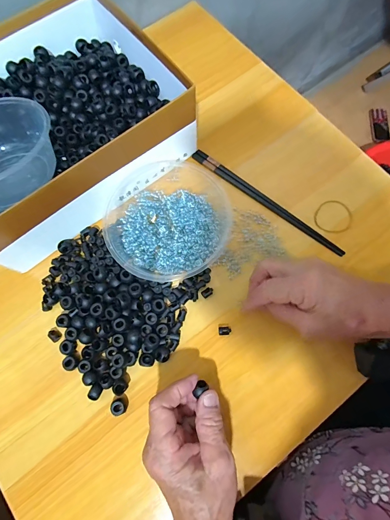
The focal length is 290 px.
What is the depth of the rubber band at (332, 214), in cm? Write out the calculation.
Opposite edges: (313, 216), (352, 216)
Physical size ≈ 5.2 cm
Size in pixels = 352 − 313 = 39 px
Distance from the camera = focal length × physical size / size in pixels = 290 × 5.2 / 39 = 38.7 cm
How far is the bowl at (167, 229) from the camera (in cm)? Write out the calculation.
Opposite edges: (102, 222), (232, 222)
Physical size ≈ 15.9 cm
Size in pixels = 232 − 102 = 130 px
Distance from the camera = focal length × physical size / size in pixels = 290 × 15.9 / 130 = 35.5 cm
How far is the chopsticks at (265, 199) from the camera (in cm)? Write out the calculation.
Opposite edges: (194, 153), (343, 256)
Physical size ≈ 24.0 cm
Size in pixels = √((343 − 194)² + (256 − 153)²) = 181 px
Distance from the camera = focal length × physical size / size in pixels = 290 × 24.0 / 181 = 38.5 cm
